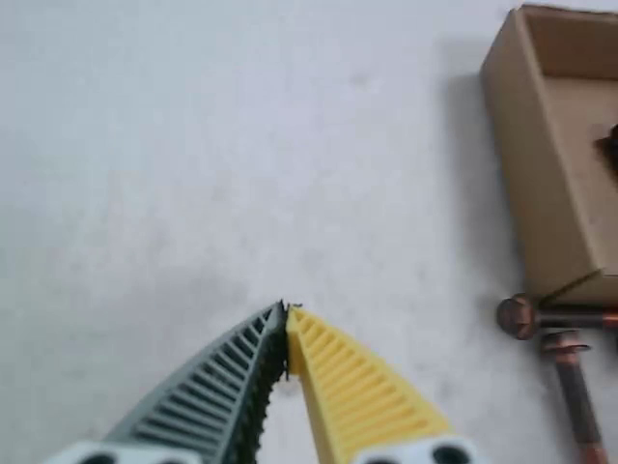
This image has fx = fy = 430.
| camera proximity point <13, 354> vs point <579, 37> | point <13, 354> |
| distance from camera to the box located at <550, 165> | 19.3 cm |
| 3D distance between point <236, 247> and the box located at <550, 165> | 14.5 cm |
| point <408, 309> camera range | 19.7 cm |
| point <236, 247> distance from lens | 20.0 cm |
